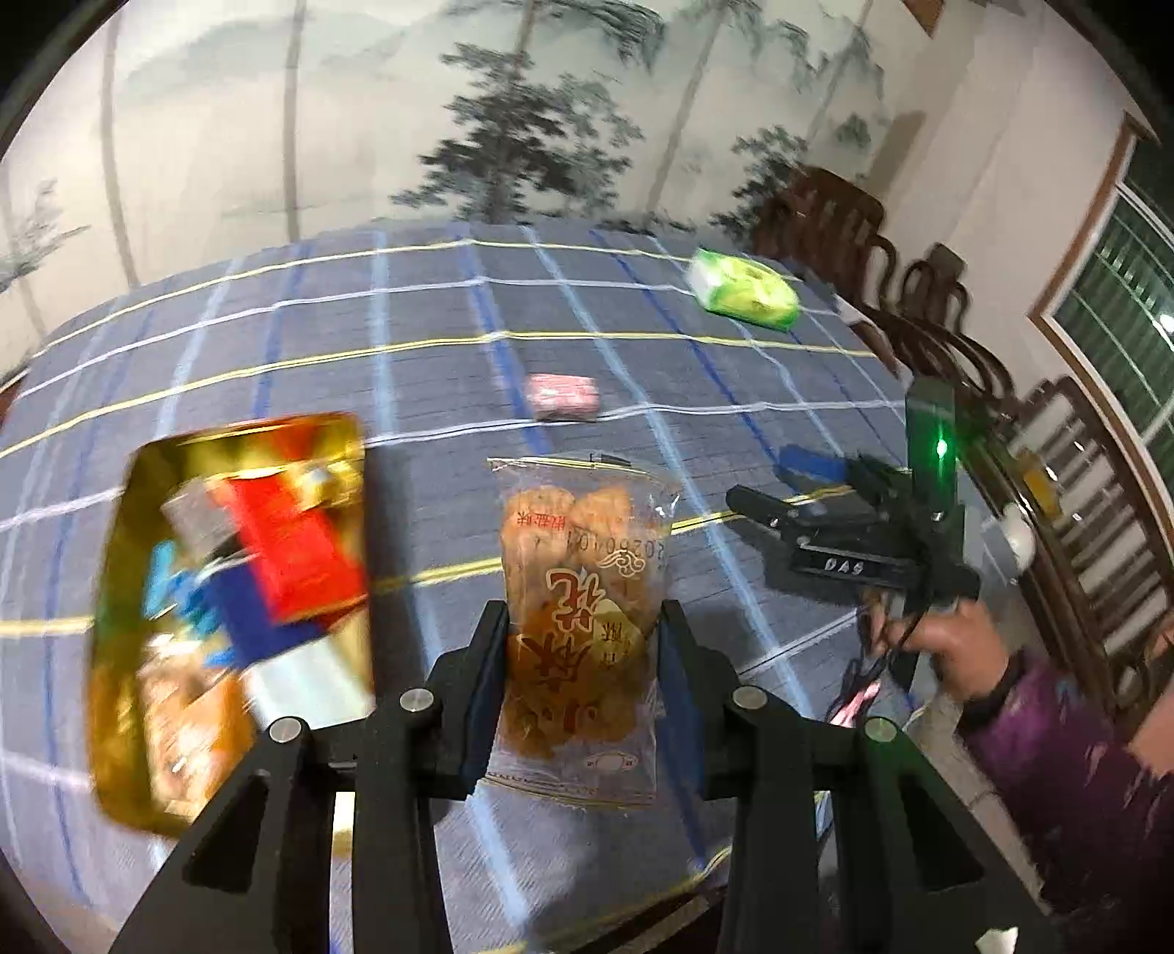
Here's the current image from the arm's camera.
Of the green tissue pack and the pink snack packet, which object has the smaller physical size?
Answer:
the pink snack packet
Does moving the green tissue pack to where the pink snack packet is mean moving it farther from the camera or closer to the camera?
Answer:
closer
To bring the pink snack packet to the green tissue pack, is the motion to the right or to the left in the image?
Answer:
right
